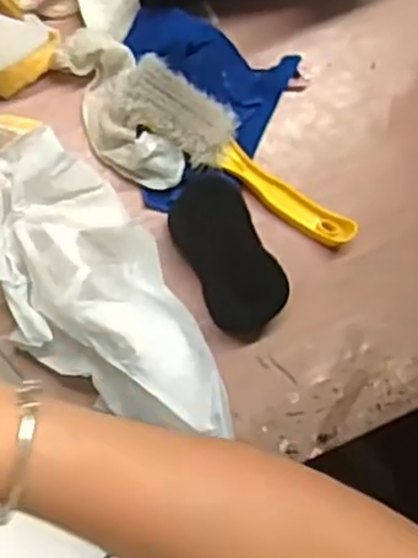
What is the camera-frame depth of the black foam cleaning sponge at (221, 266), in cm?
62.1
